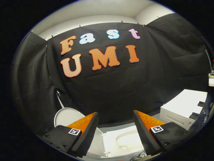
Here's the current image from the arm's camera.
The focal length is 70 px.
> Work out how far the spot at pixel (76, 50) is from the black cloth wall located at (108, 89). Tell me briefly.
Best guess: 32.4 inches.
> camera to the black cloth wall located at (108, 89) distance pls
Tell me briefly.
39.9 inches or so.
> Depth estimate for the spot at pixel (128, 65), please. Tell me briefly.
It's roughly 38.7 inches from the lens.
